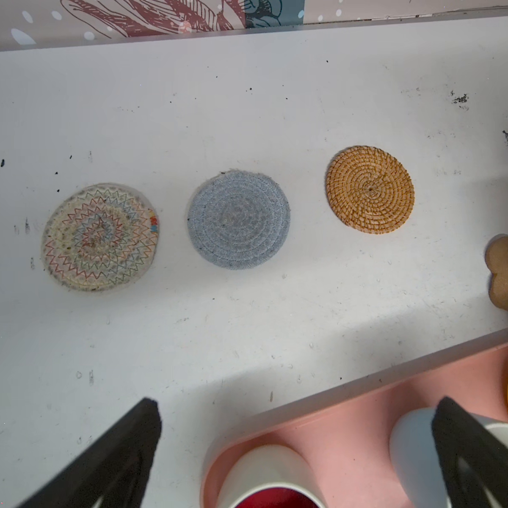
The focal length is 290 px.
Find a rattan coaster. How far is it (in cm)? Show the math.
Pixel: (371, 189)
Edge pixels: (325, 190), (414, 190)
Size in pixels = 414 - 325 = 89 px
True size ≈ 10.8 cm
Depth = focal length * true size / size in pixels = 290 * 10.8 / 89 = 35.2 cm
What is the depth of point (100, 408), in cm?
24.4
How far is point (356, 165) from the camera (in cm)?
34.2
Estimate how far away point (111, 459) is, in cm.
7.1
